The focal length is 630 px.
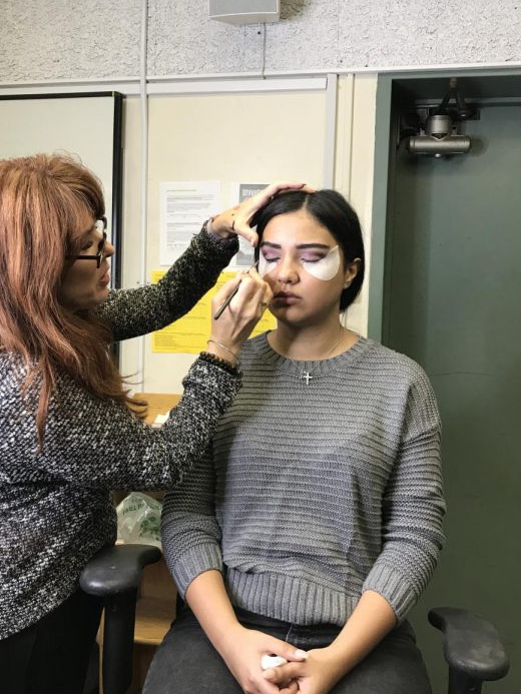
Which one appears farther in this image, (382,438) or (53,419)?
(382,438)

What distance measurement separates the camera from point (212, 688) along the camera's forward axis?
1.01 meters

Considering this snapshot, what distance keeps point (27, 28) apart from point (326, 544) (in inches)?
74.7

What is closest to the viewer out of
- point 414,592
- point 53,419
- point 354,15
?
point 53,419

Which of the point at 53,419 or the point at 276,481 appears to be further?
the point at 276,481

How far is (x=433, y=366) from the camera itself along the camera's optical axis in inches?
82.7

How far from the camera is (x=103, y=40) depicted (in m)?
2.01

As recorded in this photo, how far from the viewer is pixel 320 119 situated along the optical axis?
1.91 meters

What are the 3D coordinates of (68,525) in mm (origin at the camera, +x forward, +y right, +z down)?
(1045, -317, 294)

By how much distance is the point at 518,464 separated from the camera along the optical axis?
6.81ft

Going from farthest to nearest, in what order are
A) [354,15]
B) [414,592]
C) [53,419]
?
[354,15] → [414,592] → [53,419]

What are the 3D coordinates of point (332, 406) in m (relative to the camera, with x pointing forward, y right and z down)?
(1.19, 0.13, 0.11)

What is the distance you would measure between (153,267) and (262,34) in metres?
0.79

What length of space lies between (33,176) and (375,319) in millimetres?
1205

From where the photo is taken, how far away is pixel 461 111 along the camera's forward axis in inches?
77.0

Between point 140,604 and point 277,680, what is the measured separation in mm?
999

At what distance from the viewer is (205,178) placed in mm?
1996

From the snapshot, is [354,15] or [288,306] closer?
[288,306]

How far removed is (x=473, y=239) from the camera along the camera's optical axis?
2049 mm

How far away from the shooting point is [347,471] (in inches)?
44.5

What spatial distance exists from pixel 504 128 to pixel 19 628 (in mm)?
1899

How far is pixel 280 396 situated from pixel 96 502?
390 mm

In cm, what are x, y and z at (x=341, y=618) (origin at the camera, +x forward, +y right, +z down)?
(107, 13, 45)
